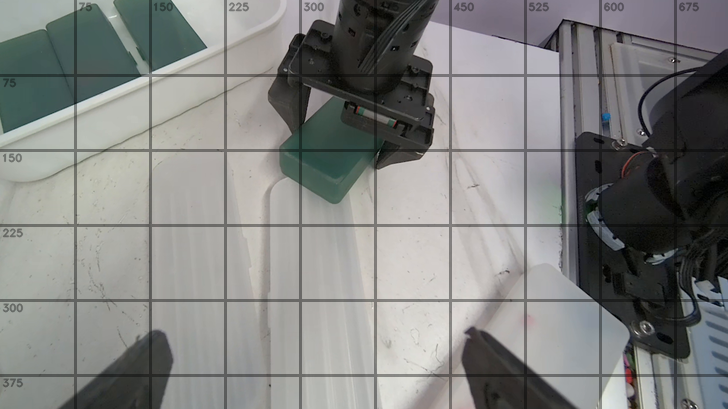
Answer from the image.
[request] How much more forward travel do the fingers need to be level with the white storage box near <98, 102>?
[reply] roughly 20.1 cm
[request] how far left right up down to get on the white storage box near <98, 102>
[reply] left 19.7 cm / up 2.6 cm
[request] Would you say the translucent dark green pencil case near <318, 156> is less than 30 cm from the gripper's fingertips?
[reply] yes
